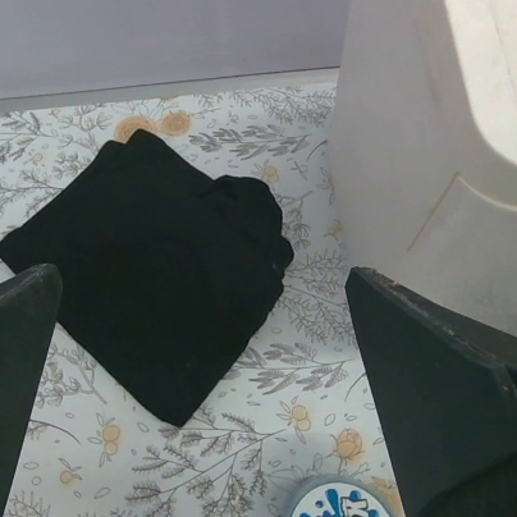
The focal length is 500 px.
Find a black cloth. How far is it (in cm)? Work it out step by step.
Location: (170, 256)
Edge pixels: (81, 343), (246, 178)
Size in the image = sqrt((246 - 81)**2 + (343 - 178)**2) = 233 px
True size ~ 18.4 cm
Distance from the camera = focal length * true size / size in the image = 500 * 18.4 / 233 = 39.5 cm
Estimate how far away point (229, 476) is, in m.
0.347
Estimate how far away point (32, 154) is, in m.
0.488
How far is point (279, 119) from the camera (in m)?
0.471
